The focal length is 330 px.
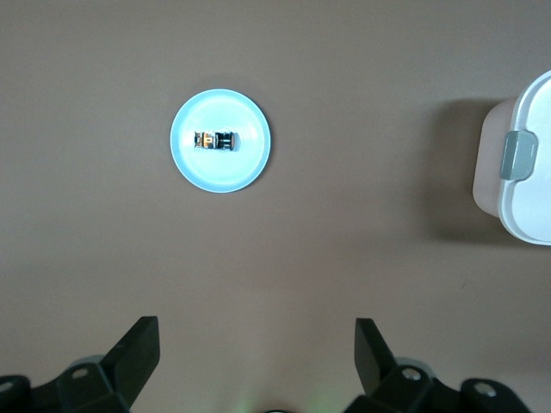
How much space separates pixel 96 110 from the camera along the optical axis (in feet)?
2.056

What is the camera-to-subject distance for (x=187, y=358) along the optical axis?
0.699 metres

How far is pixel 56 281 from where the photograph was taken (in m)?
0.692

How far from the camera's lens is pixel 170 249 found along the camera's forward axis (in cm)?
66.1

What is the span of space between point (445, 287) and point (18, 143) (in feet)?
2.870

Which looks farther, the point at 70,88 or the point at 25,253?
the point at 25,253

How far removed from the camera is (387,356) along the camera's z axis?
0.117 meters

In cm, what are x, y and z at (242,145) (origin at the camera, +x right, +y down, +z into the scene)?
(-6.5, -11.7, 60.9)

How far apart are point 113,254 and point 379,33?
2.134 feet

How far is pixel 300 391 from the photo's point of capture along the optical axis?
2.270 feet

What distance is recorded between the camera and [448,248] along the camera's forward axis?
2.034 feet

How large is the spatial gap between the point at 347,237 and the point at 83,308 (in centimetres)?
56.6

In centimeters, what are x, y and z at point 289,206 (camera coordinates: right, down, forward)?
(2.1, -0.8, 63.0)

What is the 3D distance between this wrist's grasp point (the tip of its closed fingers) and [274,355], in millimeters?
570

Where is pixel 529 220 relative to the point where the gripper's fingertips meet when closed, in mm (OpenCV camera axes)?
(355, -48, 290)

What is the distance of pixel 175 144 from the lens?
2.007 ft

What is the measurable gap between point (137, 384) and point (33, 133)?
2.301 ft

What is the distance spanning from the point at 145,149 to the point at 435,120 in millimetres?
532

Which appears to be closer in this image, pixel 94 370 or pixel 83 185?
pixel 94 370

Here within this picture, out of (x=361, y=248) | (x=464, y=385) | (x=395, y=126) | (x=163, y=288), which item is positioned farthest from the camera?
(x=163, y=288)

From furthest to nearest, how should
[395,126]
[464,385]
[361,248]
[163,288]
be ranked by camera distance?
[163,288], [361,248], [395,126], [464,385]

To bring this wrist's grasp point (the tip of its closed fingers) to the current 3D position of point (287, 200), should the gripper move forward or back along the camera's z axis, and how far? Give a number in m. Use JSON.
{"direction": "forward", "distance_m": 0.464}

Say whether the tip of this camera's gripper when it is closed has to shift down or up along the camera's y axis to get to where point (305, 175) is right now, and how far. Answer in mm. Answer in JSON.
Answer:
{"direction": "up", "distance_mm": 127}

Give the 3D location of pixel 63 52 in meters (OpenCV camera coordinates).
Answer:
(-0.399, -0.292, 0.614)

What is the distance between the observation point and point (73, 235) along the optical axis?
2.205 feet

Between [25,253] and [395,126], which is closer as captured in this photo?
[395,126]

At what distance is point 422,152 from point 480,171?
99 millimetres
